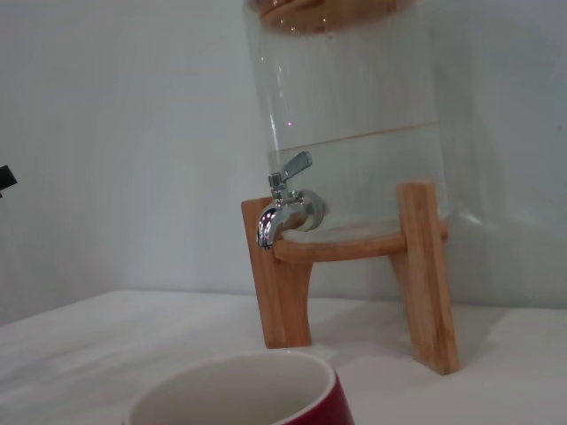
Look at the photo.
1. Which is nearer to the camera, would you say: the point at column 376, row 299 or the faucet @ column 284, row 207?
faucet @ column 284, row 207
2. How far does the point at column 272, row 224 lie from the point of view of this shot (millimetres)?
400
3. From where this photo was taken, how far away is the point at column 299, row 273 (millimetres)?
482
4. Is the point at column 201, row 251 farther from the camera than the point at column 122, row 288? Write 1 for yes and 0 for no.
0
5. Depth to the point at column 336, row 52, please. (Unit: millimetres)
407
6. What's the depth of the point at column 126, row 273 in this frame (millimetres)?
922
